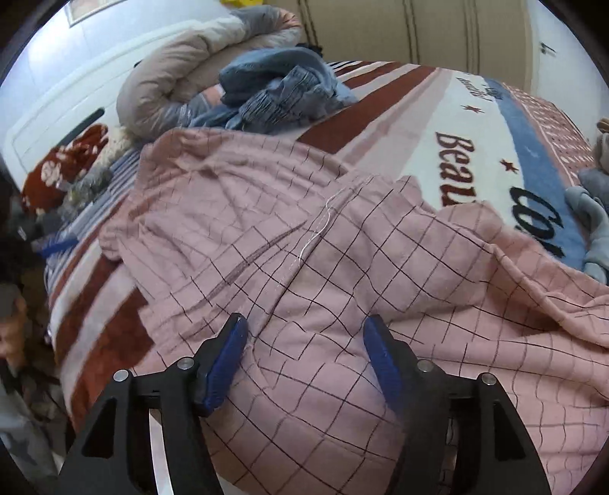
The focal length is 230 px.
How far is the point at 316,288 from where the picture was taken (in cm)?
12.0

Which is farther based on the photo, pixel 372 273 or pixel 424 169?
pixel 424 169

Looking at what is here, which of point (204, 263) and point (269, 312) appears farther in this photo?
point (204, 263)

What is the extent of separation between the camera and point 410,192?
0.133m

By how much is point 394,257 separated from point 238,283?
0.086 metres

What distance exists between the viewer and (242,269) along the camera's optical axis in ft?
0.436

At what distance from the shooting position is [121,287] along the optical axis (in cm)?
17.9

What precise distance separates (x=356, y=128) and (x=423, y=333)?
268 millimetres

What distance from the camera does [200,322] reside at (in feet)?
0.408

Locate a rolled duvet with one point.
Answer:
[198,69]

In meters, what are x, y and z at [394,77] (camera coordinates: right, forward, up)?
(0.261, 0.481, 0.519)

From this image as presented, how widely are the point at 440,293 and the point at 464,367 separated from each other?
0.041m

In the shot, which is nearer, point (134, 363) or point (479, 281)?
point (479, 281)

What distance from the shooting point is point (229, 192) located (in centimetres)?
17.8

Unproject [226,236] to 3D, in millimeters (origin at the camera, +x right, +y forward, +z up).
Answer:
(-52, 152, 15)

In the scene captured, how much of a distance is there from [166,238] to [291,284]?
13.6 centimetres

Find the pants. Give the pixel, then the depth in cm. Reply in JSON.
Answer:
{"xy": [343, 244], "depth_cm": 12.2}

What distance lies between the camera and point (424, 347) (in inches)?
3.81

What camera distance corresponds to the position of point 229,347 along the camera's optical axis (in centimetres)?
8.5
